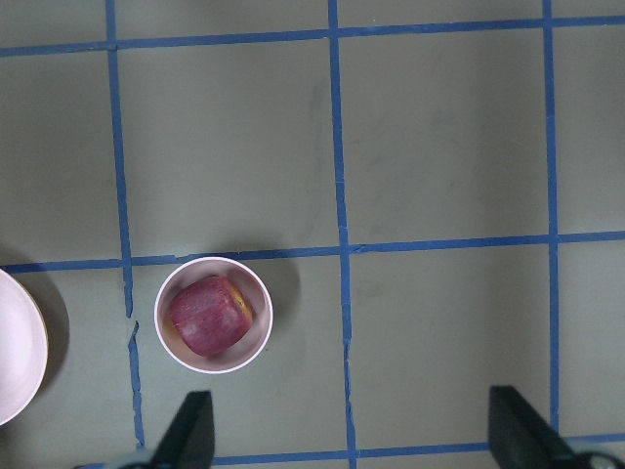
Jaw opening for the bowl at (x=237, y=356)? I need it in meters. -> 0.119 m
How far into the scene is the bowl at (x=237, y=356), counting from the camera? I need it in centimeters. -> 47.7 cm
